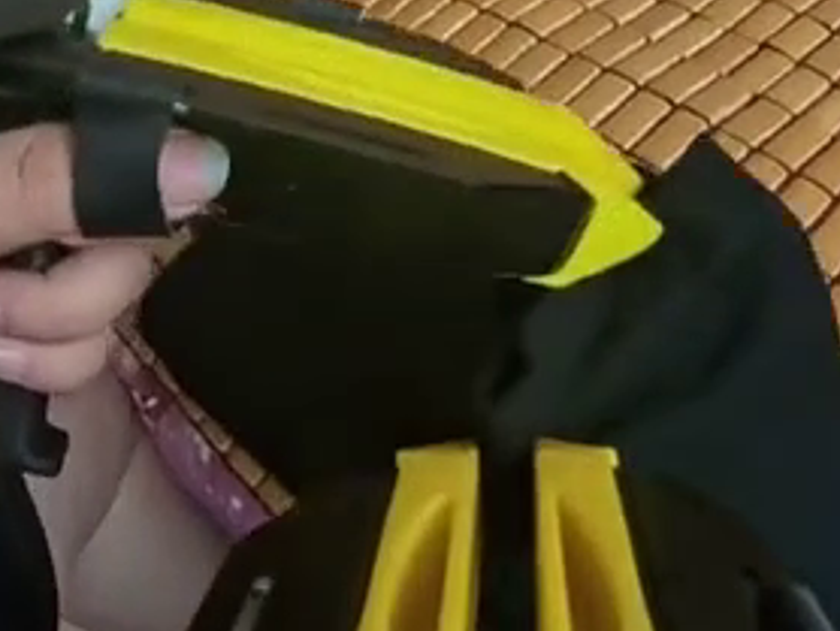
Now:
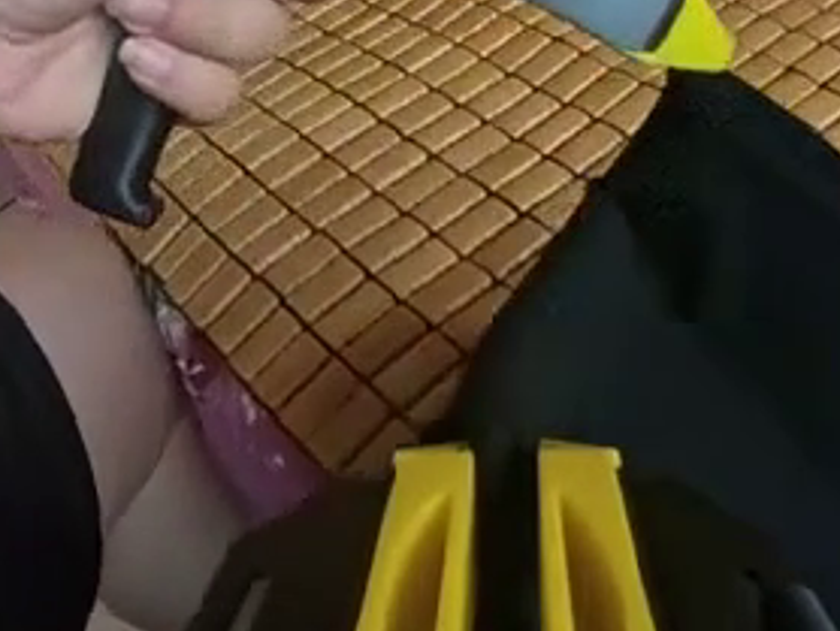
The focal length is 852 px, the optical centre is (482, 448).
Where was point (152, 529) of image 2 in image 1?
[123, 552]
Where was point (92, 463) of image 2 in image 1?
[45, 523]
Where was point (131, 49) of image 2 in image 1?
moved
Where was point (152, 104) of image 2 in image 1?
moved
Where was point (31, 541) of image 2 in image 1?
out of view
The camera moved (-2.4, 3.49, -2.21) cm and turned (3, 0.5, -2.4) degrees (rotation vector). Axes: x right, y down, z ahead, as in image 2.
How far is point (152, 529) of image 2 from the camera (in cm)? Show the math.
In image 1: (123, 552)
Lens distortion: too large to triangulate
Depth by eye ≈ 54.5 cm
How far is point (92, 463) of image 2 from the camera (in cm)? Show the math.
In image 1: (45, 523)
Lens distortion: too large to triangulate
Depth by eye ≈ 39.7 cm
